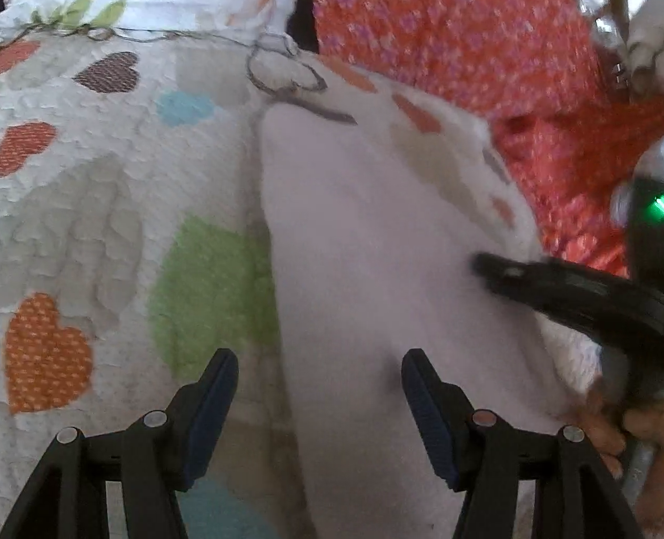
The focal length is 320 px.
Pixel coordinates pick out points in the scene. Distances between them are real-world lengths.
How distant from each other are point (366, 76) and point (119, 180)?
15.72 inches

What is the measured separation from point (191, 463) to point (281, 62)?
1.299 feet

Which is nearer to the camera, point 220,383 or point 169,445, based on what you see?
point 169,445

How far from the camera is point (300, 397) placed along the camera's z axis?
0.154 m

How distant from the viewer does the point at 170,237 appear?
167mm

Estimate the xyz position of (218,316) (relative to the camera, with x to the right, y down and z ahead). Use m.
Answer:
(-0.058, 0.024, 0.156)

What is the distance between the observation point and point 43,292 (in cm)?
11.5

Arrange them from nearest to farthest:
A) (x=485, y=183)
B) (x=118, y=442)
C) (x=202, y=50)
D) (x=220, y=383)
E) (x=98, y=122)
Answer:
(x=118, y=442) < (x=220, y=383) < (x=98, y=122) < (x=202, y=50) < (x=485, y=183)

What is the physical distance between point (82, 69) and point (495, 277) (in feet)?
1.319

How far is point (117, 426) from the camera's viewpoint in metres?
0.105

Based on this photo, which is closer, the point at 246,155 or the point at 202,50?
the point at 246,155

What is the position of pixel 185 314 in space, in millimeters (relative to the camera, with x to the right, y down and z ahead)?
(-73, 23, 149)

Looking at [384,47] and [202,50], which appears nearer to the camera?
[202,50]

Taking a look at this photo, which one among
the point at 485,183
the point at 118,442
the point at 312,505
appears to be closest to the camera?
the point at 118,442

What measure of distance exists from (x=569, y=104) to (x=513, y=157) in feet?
0.714

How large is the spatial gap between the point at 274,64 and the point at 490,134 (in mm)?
476

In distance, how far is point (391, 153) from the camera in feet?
1.067

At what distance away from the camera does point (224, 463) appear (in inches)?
4.52

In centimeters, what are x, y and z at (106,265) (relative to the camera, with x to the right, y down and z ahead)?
(-11.8, -0.2, 14.1)

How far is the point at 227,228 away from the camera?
0.185m

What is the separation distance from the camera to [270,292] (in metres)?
0.175

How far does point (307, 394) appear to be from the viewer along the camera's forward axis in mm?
156

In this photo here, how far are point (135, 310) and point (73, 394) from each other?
5.4 centimetres
